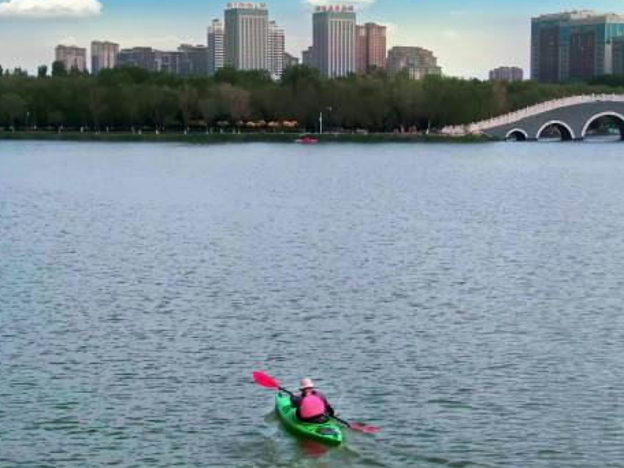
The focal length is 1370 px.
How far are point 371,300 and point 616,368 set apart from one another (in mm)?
8114

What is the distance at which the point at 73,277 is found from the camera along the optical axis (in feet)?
112

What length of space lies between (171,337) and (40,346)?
241 centimetres

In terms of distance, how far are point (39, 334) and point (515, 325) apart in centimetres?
917

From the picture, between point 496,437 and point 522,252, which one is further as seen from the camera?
point 522,252

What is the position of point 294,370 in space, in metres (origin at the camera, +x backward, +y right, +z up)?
(-22.99, -0.29, -2.28)

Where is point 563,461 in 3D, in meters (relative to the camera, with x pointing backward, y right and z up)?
(-17.79, 3.28, -2.98)

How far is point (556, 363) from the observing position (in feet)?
76.3

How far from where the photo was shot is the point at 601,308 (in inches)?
1141

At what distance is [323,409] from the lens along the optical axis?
61.4 ft

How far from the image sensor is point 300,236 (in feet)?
142

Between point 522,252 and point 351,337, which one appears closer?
point 351,337

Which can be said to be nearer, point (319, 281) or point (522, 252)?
point (319, 281)

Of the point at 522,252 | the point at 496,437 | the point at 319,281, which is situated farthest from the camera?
the point at 522,252

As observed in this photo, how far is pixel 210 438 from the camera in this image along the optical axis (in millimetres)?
18979

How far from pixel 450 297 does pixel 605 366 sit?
24.5ft

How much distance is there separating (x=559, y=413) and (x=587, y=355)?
426 cm

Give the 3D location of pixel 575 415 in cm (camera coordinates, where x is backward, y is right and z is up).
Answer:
(-1993, 385, -265)

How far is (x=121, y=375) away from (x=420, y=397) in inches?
199

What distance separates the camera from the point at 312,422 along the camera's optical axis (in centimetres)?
1869

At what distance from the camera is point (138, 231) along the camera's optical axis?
147 feet

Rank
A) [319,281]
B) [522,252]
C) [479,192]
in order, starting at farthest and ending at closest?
[479,192]
[522,252]
[319,281]

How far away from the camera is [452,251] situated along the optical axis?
128 ft
